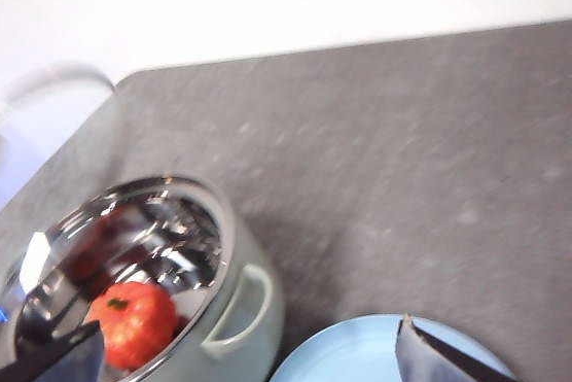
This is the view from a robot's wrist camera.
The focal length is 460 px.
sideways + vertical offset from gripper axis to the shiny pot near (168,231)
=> 0.08 m to the left, 0.08 m down
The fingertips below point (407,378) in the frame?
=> no
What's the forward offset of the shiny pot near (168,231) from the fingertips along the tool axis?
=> roughly 0.32 m
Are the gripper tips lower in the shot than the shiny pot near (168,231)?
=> yes
